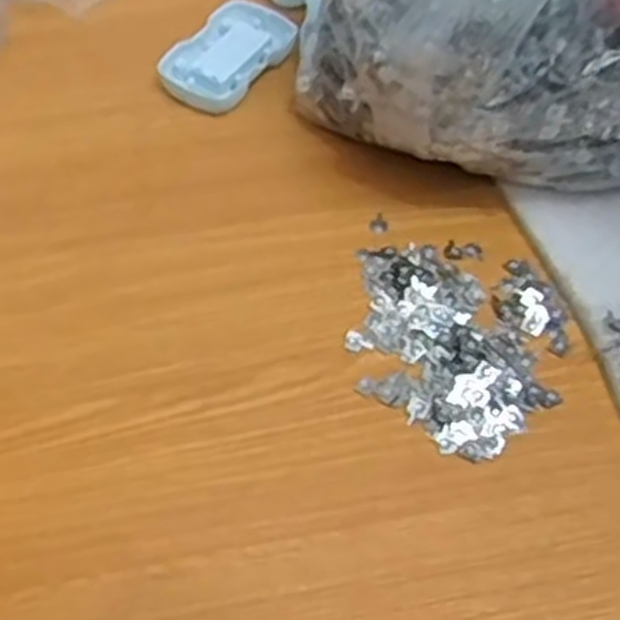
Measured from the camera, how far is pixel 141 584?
38.4 cm

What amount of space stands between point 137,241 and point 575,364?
0.771 ft

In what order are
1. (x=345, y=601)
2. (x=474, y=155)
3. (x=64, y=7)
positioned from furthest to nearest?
(x=64, y=7), (x=474, y=155), (x=345, y=601)

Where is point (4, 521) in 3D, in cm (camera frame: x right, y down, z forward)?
(-13.6, 9.5, 39.4)

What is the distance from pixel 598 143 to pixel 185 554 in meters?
0.284

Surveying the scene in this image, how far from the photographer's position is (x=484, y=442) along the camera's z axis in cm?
44.0

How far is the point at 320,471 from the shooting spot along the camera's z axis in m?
0.425

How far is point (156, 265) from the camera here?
1.603 ft

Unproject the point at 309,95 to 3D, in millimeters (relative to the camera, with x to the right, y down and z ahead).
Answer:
(-2, -124, 542)

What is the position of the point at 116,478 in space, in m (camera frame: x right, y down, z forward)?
(-0.089, 0.078, 0.413)

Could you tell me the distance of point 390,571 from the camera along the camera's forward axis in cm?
40.0

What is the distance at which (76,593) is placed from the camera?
379mm

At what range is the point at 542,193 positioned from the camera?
0.519 meters

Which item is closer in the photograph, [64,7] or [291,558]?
[291,558]

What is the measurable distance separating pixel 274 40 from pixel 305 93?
67 millimetres

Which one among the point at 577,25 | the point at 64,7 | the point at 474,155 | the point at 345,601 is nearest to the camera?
the point at 345,601

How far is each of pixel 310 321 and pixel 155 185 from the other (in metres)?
0.128

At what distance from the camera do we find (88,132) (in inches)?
21.45

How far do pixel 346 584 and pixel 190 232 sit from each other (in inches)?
8.34

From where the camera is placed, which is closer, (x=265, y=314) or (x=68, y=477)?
(x=68, y=477)

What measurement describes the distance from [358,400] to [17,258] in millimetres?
199

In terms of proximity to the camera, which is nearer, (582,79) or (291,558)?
(291,558)

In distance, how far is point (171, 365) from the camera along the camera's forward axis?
453mm
